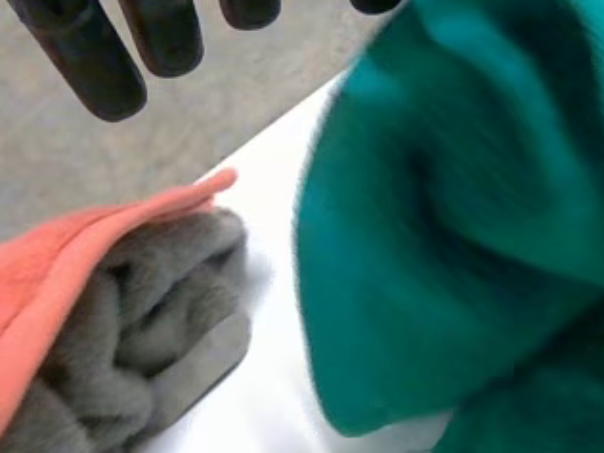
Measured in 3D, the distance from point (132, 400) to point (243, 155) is 35.0 cm.
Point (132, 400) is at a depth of 31.1 cm.
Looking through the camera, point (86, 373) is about 29.0 cm away.
